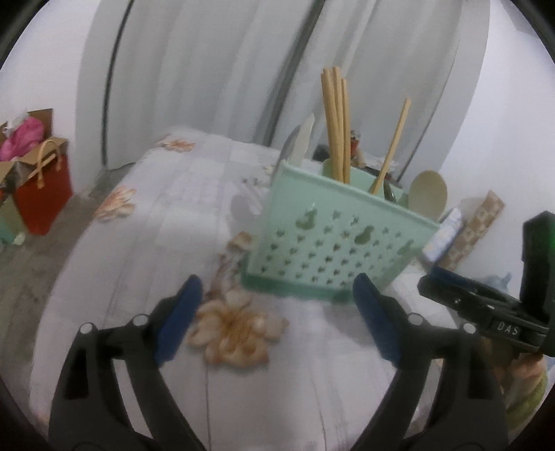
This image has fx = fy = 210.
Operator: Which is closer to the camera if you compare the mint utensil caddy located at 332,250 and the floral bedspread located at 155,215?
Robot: the mint utensil caddy
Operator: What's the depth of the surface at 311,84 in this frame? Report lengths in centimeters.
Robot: about 84.3cm
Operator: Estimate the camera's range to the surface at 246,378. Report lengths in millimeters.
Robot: about 144mm
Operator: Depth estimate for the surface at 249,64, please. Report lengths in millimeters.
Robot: about 818mm
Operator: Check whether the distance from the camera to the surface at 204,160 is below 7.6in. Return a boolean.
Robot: false
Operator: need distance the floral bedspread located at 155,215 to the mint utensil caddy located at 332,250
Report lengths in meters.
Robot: about 0.223m
